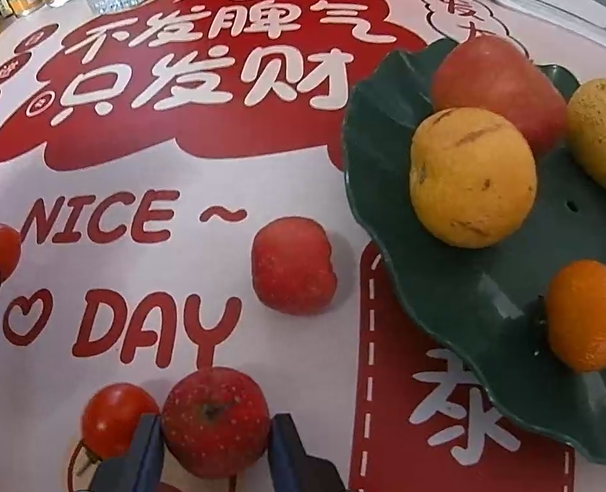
Find the distance between the dark green leaf plate at (464, 288) and the camera. Answer: 142 millimetres
Depth of the small red apple at (215, 419) from the viewer? Answer: 100 millimetres
Guess how far the spot at (522, 490) is from the lens. Answer: 113 millimetres
Estimate, in the real 3D scene, the distance from the red peach-like fruit at (293, 263) to the dark green leaf plate at (464, 288). Answer: 66 millimetres
Please compute the straight-line distance between the small red apple at (215, 419) and the spot at (170, 292). Answer: 70 millimetres
Where along the depth axis is the spot at (100, 106), counting from the camera? Answer: 235 millimetres
